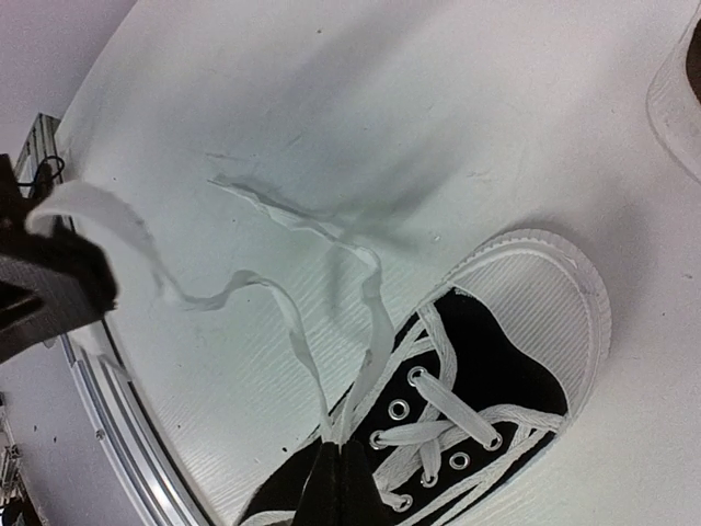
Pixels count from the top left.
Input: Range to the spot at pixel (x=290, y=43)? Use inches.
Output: 9.8 in
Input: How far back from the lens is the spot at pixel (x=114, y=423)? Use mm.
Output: 299 mm
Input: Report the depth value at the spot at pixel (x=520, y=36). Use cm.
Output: 17.8 cm
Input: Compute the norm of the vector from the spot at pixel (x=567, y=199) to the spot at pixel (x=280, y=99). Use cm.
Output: 19.6 cm
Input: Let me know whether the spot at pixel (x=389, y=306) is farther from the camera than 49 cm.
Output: Nope
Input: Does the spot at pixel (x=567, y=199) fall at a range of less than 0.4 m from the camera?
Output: Yep
